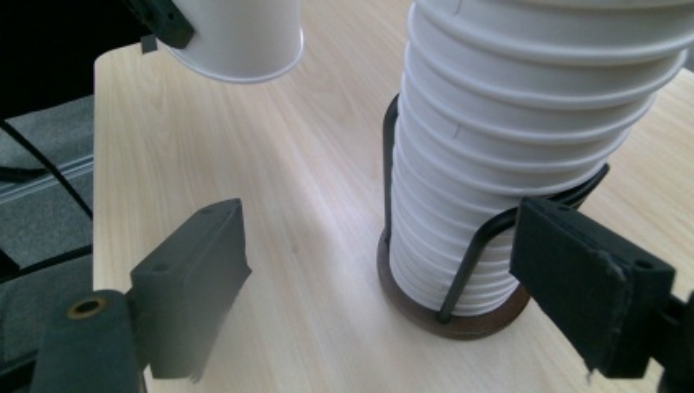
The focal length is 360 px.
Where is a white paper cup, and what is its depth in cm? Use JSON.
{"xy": [244, 48], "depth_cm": 18.8}
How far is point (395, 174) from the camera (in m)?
0.18
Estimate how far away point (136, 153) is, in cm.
35.7
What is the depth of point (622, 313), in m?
0.07
